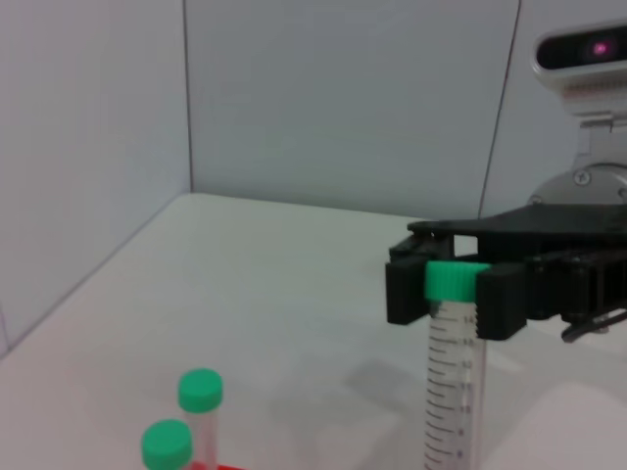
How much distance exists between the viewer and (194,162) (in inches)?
30.68

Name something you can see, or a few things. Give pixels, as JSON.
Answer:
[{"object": "graduated tube", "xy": [450, 393]}]

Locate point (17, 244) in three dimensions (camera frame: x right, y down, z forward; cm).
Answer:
(-22.6, 0.5, 46.9)

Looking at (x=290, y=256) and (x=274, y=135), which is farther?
(x=274, y=135)

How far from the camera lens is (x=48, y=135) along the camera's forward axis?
1.602ft

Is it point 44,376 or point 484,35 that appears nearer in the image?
point 44,376

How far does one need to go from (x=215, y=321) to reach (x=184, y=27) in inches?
14.85

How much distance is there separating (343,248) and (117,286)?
0.242 meters

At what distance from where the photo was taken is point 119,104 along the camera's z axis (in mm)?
587

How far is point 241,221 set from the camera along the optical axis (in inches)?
27.71

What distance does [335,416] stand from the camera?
0.427 m

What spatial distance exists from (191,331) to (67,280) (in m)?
0.132

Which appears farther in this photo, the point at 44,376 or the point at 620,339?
the point at 620,339

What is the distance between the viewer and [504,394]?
464 millimetres

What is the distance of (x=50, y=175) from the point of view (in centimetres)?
49.8

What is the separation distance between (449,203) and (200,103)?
333 mm

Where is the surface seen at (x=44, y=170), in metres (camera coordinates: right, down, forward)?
(-0.213, -0.054, 0.489)

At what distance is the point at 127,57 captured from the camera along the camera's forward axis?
59.2cm
